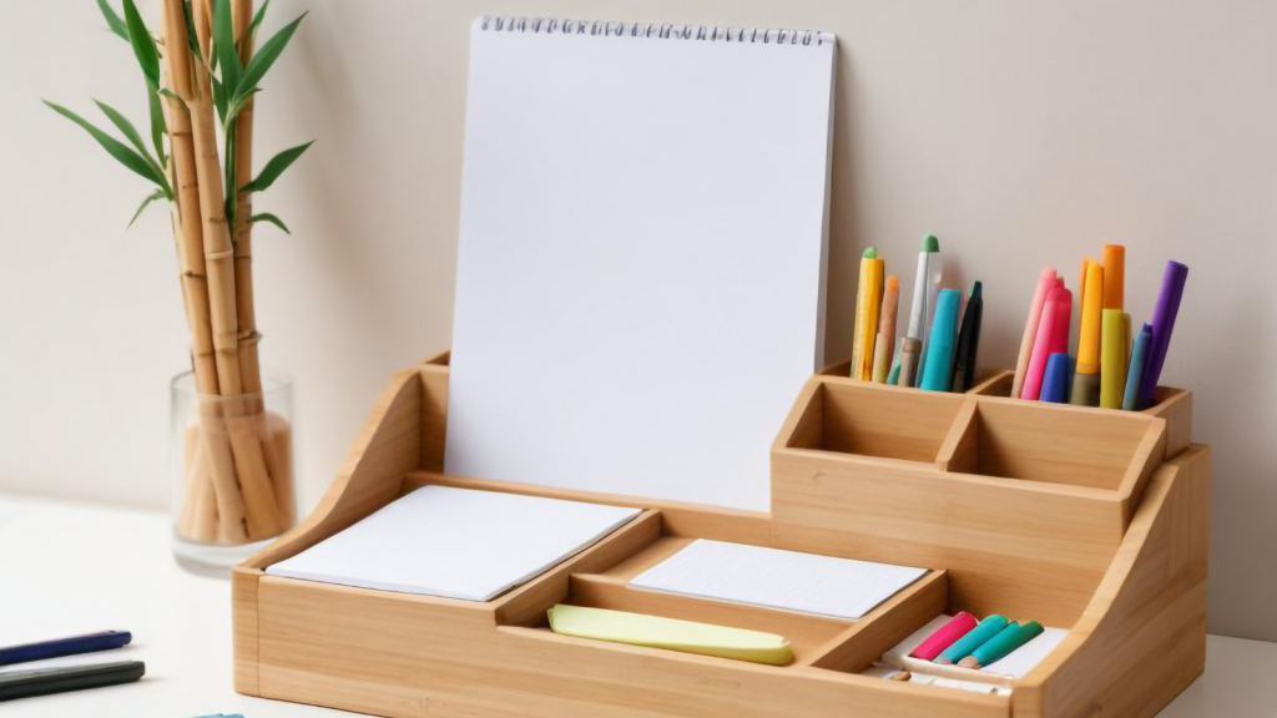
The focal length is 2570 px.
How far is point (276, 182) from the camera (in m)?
1.42
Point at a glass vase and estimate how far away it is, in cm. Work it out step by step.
Position in the image: (230, 474)
Edge pixels: (217, 574), (237, 398)
Span in pixels = √((237 - 217)² + (574 - 398)²) = 177 px
Actual span ≈ 9.5 cm
Depth = focal length · actual span / span in pixels = 2570 · 9.5 / 177 = 137.9 cm
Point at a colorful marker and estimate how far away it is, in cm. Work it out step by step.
Position in the image: (1162, 328)
Edge pixels: (1142, 408), (1177, 262)
Span in pixels = √((1177 - 1142)² + (408 - 262)²) = 150 px
Actual span ≈ 6.9 cm
Depth = focal length · actual span / span in pixels = 2570 · 6.9 / 150 = 118.2 cm
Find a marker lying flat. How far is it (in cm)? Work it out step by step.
Position in the image: (670, 635)
Edge pixels: (549, 617), (792, 653)
Span in pixels = √((792 - 549)² + (653 - 617)²) = 246 px
Actual span ≈ 10.8 cm
Depth = focal length · actual span / span in pixels = 2570 · 10.8 / 246 = 112.8 cm
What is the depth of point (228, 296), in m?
1.35
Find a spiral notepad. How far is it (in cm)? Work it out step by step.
Position in the image: (637, 252)
Edge pixels: (602, 490), (672, 26)
Span in pixels = √((672 - 602)² + (490 - 26)²) = 469 px
Actual span ≈ 23.9 cm
Depth = focal length · actual span / span in pixels = 2570 · 23.9 / 469 = 131.0 cm
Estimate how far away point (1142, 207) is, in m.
1.23
